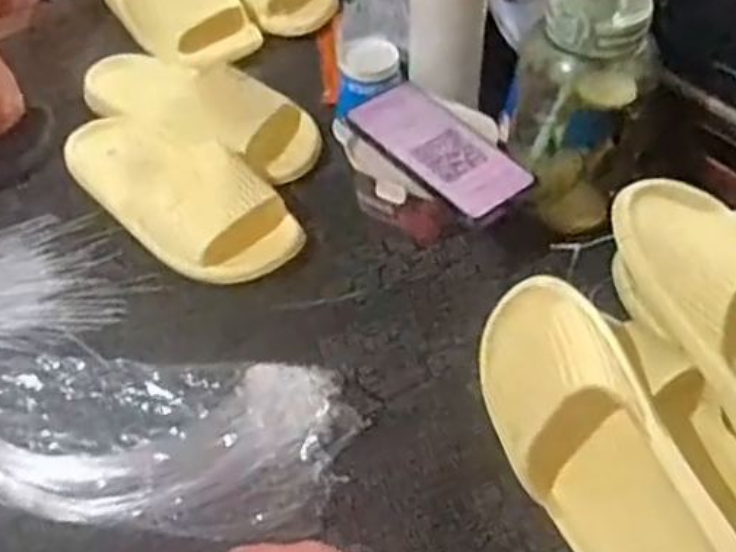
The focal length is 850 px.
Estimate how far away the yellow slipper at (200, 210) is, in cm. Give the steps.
Edges: (100, 118), (269, 273)
Physical span parallel to the image plane ≈ 19.9 cm
Apparent span = sqrt((269 - 100)^2 + (273 - 118)^2) = 229 px
Depth = focal length * physical span / apparent span = 850 * 19.9 / 229 = 73.9 cm
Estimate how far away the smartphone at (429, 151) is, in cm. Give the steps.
Edges: (371, 98), (506, 203)
Physical span parallel to the image plane ≈ 14.0 cm
Apparent span = sqrt((506 - 371)^2 + (203 - 98)^2) = 171 px
Depth = focal length * physical span / apparent span = 850 * 14.0 / 171 = 69.6 cm
